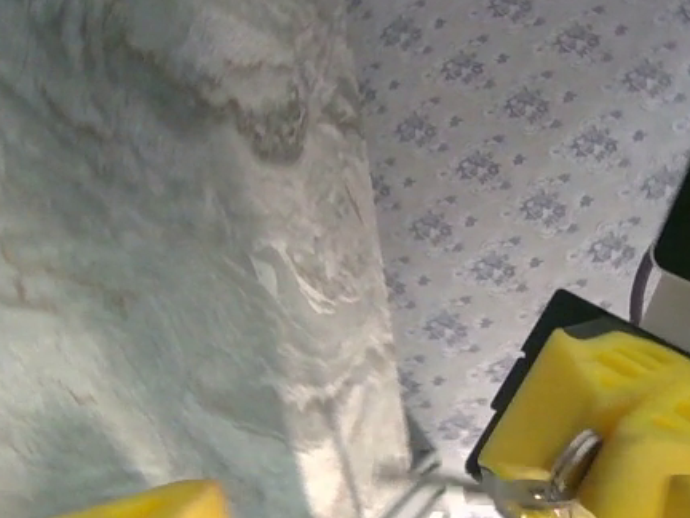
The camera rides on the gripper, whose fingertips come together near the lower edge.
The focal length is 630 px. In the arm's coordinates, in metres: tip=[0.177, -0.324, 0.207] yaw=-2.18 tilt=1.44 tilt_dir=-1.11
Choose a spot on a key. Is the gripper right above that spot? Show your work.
Key: at (567, 464)
Spot straight below the gripper: left of the picture
Gap right in the picture ≈ 0.013 m
Gap up in the picture ≈ 0.009 m
Picture right, in the arm's axes = (cos(yaw), sin(yaw)) = (cos(-2.18), sin(-2.18)) = (-0.572, -0.820)
Picture up, in the arm's axes = (-sin(yaw), cos(yaw)) = (0.820, -0.572)
Move = gap right × picture right + gap up × picture up = 0.013 × (-0.572, -0.820) + 0.009 × (0.820, -0.572) = (0.000, -0.016) m
Goal = tip + move = (0.177, -0.324) + (0.000, -0.016) = (0.177, -0.340) m
Distance to move = √(0.000² + (-0.016)²) = 0.016 m
Lined up (within 0.02 m)? 0.016 < 0.02, so yes
